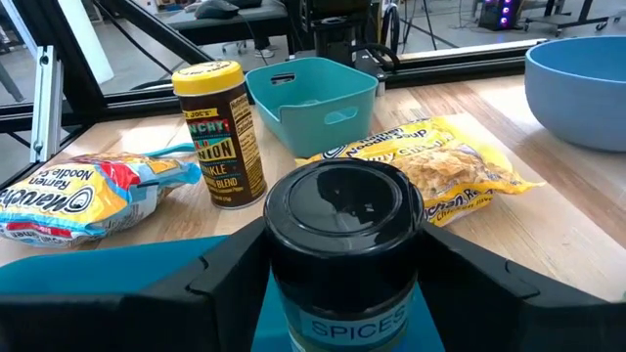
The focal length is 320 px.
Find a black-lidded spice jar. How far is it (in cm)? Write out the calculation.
Pixel: (344, 248)
Endpoints: (272, 255), (415, 255)
Span in pixels = 415 - 272 = 143 px
True span: about 3.7 cm
Depth = focal length * true span / span in pixels = 320 * 3.7 / 143 = 8.3 cm
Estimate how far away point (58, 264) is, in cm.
13.6
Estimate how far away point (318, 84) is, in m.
0.408
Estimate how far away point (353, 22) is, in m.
0.412
